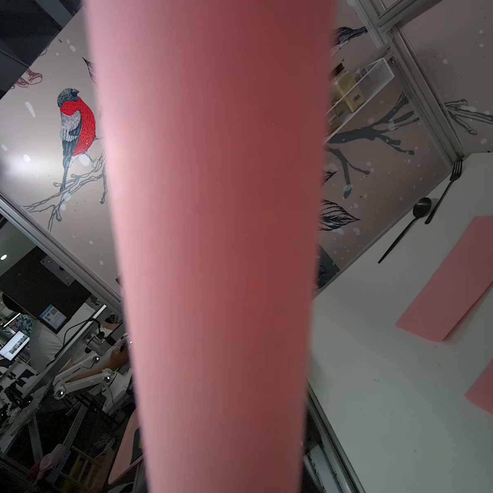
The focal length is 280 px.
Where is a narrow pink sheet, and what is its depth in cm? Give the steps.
Pixel: (474, 262)
Edge pixels: (447, 256), (488, 286)
Apparent size = √((488 − 447)² + (286 − 256)²) = 51 px
Physical size ≈ 9.6 cm
Depth = focal length × physical size ÷ apparent size = 280 × 9.6 ÷ 51 = 52.7 cm
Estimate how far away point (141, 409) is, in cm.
7.1
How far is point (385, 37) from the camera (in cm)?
72.8
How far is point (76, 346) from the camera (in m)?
0.953
